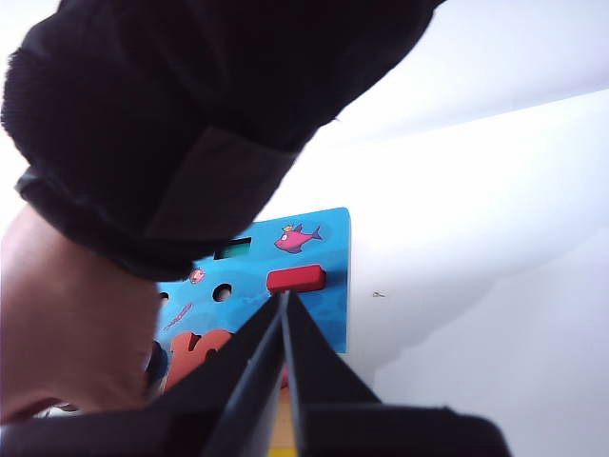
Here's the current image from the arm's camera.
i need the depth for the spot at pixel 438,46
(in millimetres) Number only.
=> 497
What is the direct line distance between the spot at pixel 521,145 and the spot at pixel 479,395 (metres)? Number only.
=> 0.302
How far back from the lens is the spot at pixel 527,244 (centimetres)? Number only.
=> 30.4
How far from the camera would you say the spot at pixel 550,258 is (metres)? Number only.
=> 0.285
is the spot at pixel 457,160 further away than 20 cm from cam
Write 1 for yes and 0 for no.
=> 1
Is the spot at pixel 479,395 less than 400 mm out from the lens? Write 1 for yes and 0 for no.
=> 1
